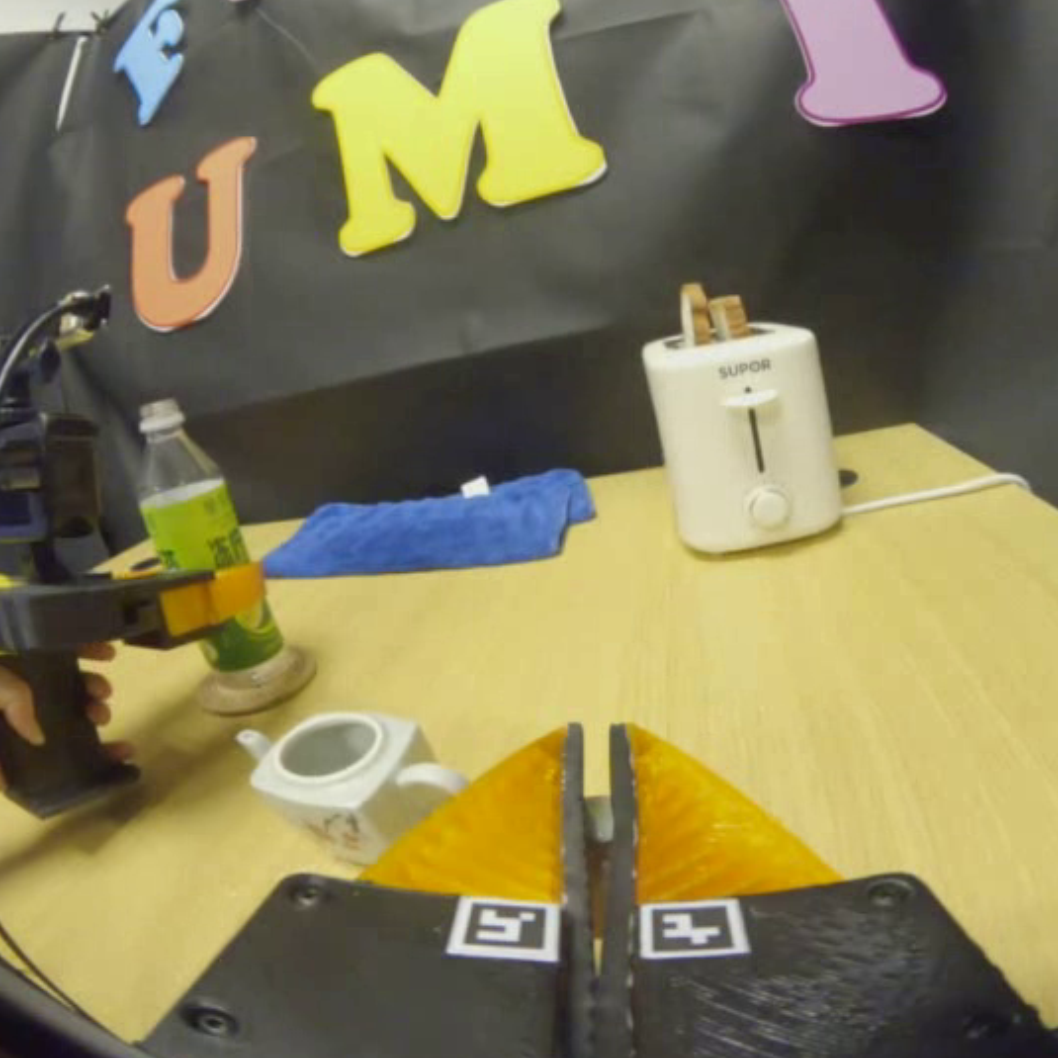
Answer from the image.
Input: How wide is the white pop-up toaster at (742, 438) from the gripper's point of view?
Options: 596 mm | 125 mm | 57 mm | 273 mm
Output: 125 mm
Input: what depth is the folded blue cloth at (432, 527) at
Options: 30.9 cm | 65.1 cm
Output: 65.1 cm
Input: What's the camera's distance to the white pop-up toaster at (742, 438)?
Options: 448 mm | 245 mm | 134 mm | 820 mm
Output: 448 mm
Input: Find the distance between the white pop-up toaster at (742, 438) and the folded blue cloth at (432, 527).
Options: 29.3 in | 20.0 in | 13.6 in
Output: 13.6 in
